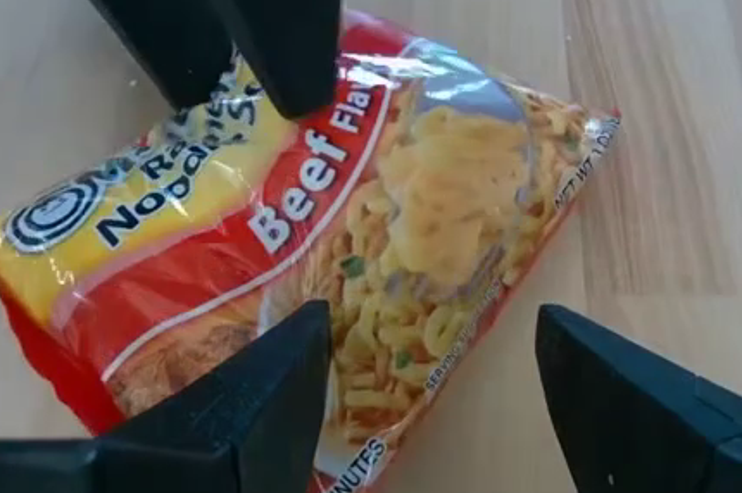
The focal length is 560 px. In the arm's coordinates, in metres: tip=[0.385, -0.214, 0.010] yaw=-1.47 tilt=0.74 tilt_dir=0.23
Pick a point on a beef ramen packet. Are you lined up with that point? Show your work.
Beef ramen packet: pixel (380, 205)
Going straight down, the gripper lands at: (431, 325)
Offset right in the image: about -0.009 m
Offset up in the image: about 0.022 m
Image right, in the arm's axes = (cos(yaw), sin(yaw)) = (cos(-1.47), sin(-1.47)) = (0.101, -0.995)
Image up, in the arm's axes = (-sin(yaw), cos(yaw)) = (0.995, 0.101)
Move = offset right * image right + offset up * image up = -0.009 * (0.101, -0.995) + 0.022 * (0.995, 0.101) = (0.021, 0.011) m
Goal = tip + move = (0.385, -0.214) + (0.021, 0.011) = (0.406, -0.203) m
Length of the move = sqrt(0.021^2 + 0.011^2) = 0.024 m
Lined up (within 0.02 m)? 0.024 >= 0.02, so no
